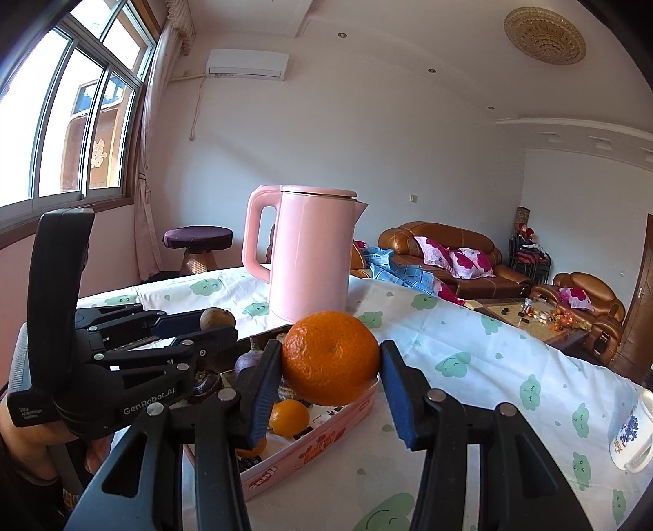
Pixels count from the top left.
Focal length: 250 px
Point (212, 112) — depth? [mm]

1819 mm

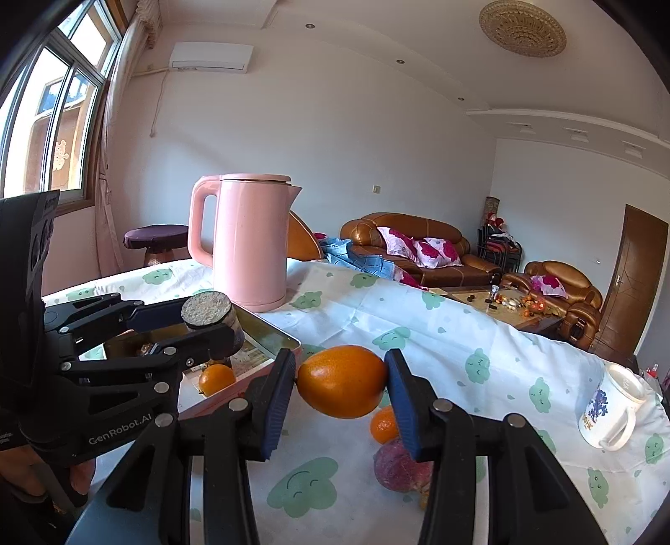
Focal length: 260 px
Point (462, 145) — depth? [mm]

3230 mm

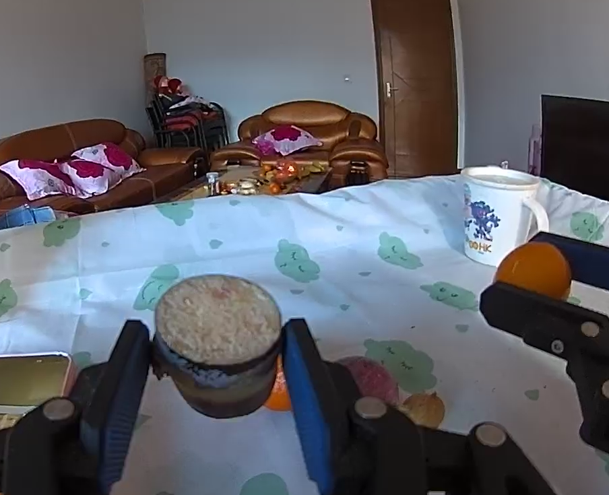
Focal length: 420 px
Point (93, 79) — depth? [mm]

3284 mm

